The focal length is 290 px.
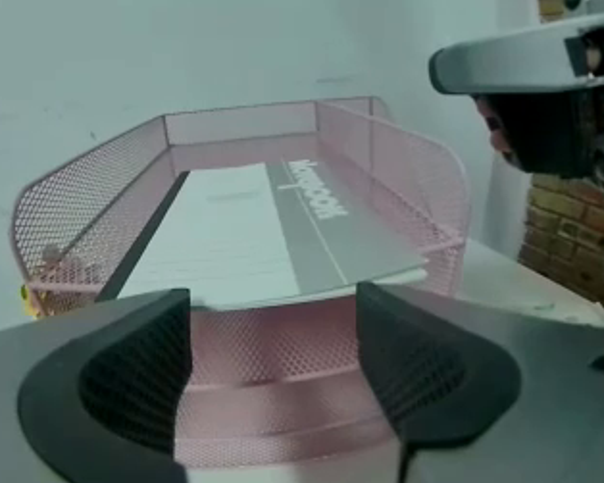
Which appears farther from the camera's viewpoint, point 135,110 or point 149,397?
point 135,110

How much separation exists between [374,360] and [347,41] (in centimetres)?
58.7

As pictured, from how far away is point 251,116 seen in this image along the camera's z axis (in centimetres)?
37.5

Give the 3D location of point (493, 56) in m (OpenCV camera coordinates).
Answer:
(0.100, -0.086, 0.112)

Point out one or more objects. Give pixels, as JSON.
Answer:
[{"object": "pink mesh desk organizer", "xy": [79, 210]}]

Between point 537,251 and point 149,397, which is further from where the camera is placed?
point 537,251

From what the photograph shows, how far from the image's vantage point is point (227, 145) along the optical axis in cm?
38.3

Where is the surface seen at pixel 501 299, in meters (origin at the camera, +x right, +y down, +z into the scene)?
(0.312, 0.105, 0.431)

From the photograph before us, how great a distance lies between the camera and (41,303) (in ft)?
0.383

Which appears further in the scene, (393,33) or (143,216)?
(393,33)

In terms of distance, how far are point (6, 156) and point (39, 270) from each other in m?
0.447

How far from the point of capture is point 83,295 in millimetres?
127

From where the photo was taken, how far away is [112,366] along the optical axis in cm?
6.0

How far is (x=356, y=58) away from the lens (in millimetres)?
512

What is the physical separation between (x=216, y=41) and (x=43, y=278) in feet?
1.482

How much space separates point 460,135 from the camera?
0.656 m

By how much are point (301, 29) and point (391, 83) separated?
0.809 ft

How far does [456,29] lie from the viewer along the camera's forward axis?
53.6 cm
